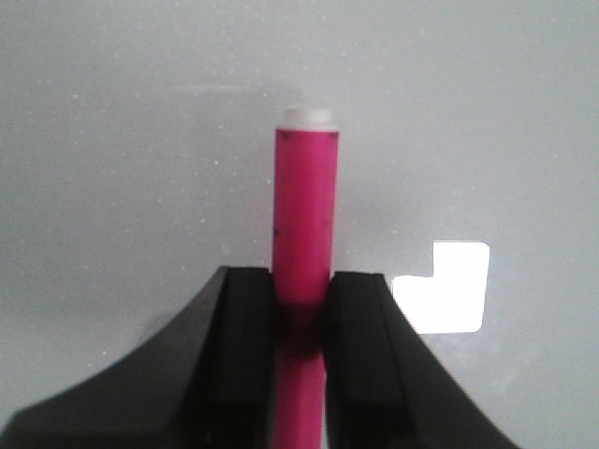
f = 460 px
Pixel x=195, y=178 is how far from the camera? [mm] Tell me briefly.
About 140mm from the camera.
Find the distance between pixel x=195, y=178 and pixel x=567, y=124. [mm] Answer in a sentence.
I'd say 118mm.
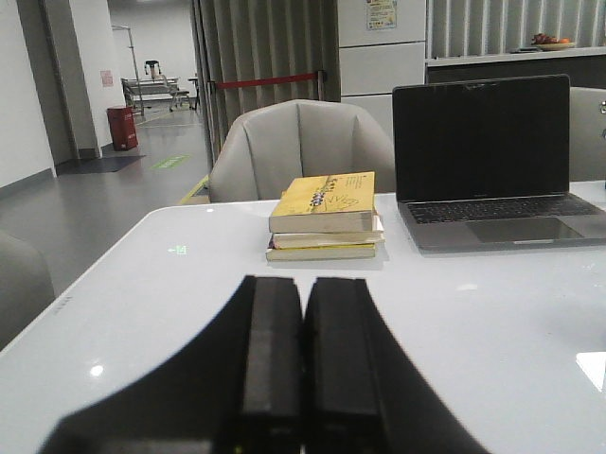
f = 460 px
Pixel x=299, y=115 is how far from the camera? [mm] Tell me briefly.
About 1211mm from the camera.
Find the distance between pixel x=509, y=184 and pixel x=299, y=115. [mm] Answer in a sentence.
I'd say 573mm.
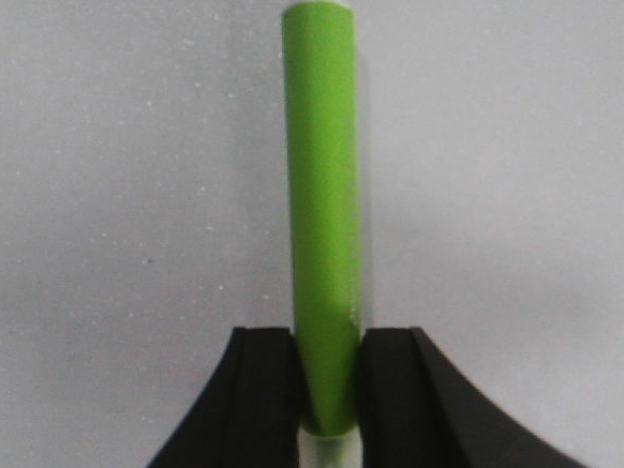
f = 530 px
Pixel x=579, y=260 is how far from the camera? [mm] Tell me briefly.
About 124mm from the camera.
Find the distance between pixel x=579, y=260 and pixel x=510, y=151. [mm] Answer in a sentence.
I'd say 30mm.
